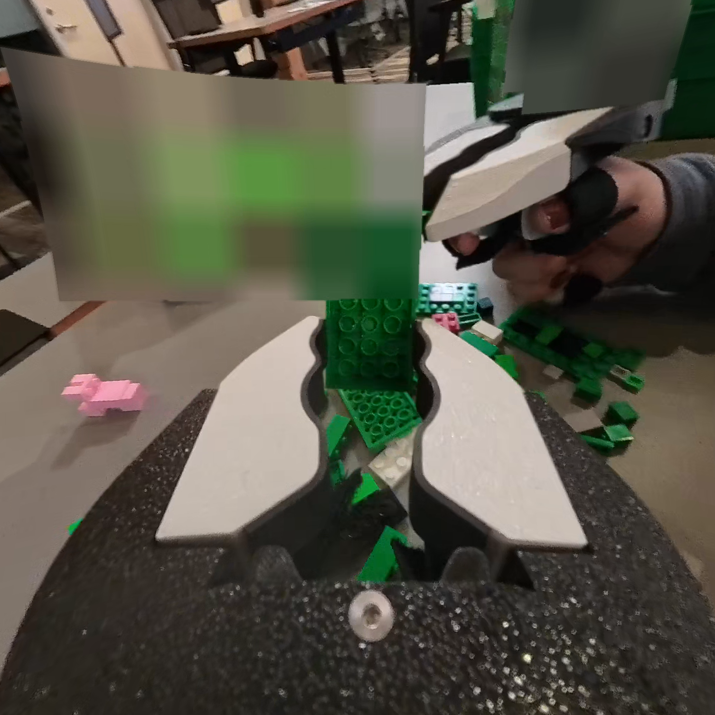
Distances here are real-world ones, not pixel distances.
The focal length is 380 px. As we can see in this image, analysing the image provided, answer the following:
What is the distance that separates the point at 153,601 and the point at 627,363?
229 millimetres

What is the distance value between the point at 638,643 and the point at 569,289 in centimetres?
20.3

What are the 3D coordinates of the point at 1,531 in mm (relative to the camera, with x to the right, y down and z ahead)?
(-187, 91, 210)

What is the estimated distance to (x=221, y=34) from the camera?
1.992 metres

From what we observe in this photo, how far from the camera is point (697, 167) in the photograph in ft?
0.583

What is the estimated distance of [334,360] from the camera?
0.467 ft

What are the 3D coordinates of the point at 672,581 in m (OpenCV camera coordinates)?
(0.047, 0.033, 0.056)

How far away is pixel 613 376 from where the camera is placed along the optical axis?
19.8 cm

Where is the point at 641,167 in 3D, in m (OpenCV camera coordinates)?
(0.136, -0.090, 0.176)

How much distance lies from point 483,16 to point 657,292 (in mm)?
296

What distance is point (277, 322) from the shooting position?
0.947 ft

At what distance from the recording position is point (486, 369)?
3.97 inches

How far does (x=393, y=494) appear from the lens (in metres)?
0.177

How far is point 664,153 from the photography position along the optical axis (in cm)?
34.9

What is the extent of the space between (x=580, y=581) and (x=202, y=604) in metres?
0.054

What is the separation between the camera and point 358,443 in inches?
8.06

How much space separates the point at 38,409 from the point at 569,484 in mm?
326
